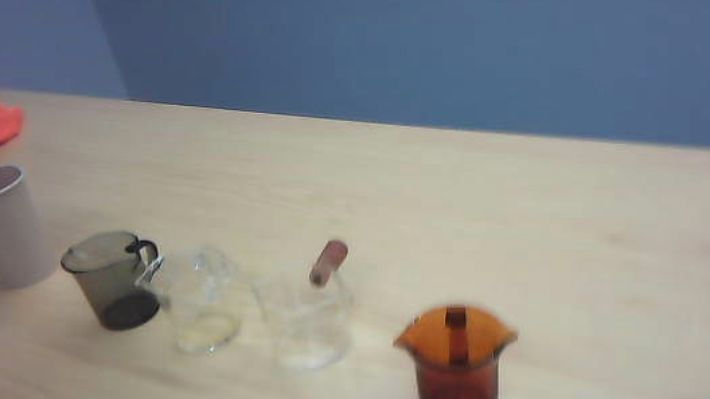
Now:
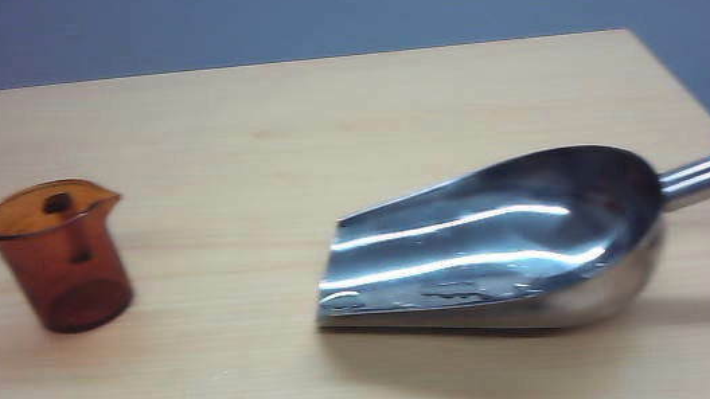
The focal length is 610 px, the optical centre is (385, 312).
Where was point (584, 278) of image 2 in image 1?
out of view
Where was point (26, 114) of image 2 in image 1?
[394, 160]
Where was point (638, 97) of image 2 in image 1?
out of view
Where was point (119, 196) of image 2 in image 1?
[513, 335]
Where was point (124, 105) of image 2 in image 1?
[479, 169]
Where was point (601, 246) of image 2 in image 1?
out of view
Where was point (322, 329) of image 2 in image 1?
out of view
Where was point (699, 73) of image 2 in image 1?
out of view
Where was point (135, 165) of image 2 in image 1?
[492, 249]
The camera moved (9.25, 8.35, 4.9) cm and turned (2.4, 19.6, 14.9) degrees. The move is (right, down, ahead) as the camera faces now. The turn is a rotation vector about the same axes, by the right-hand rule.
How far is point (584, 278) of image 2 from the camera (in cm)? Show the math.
Same point in image 1: out of view, so can't triangulate
Depth ≈ 24.5 cm
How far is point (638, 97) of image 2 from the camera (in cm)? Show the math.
Same point in image 1: out of view, so can't triangulate
Depth ≈ 48.6 cm
